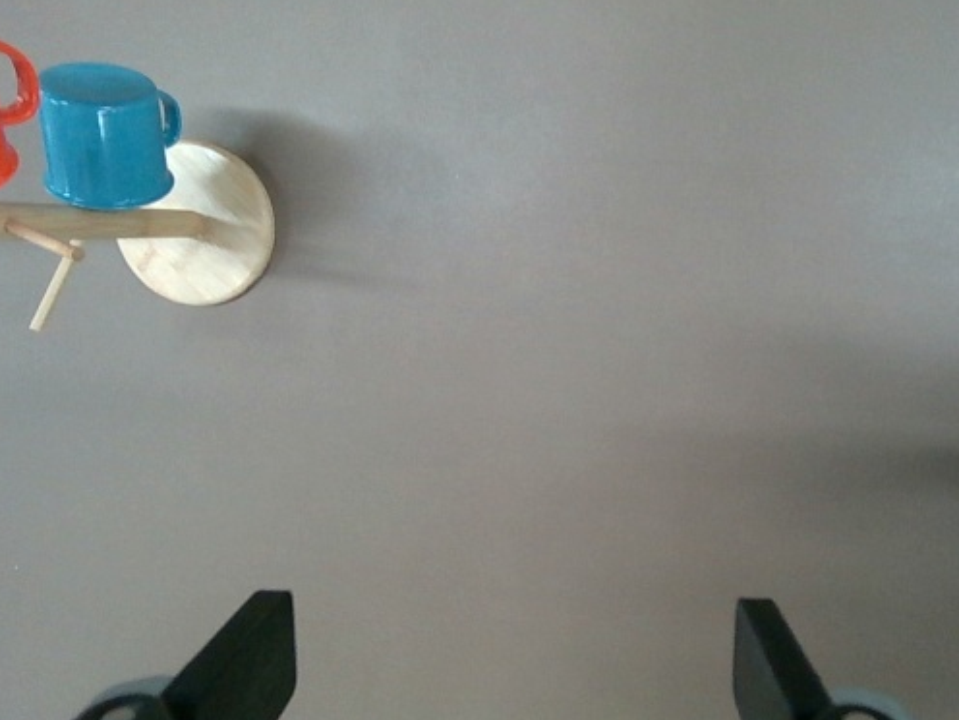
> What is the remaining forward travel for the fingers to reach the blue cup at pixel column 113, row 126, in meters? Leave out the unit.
0.295
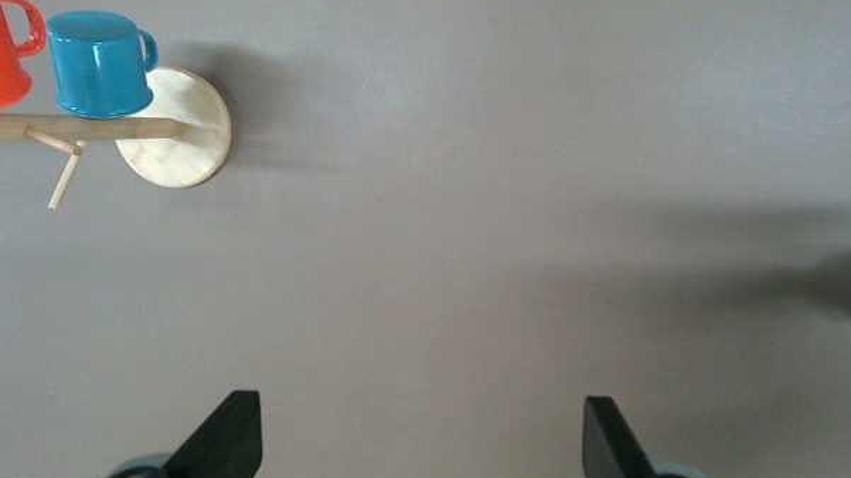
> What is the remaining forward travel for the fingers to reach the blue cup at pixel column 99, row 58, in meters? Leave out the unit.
0.291
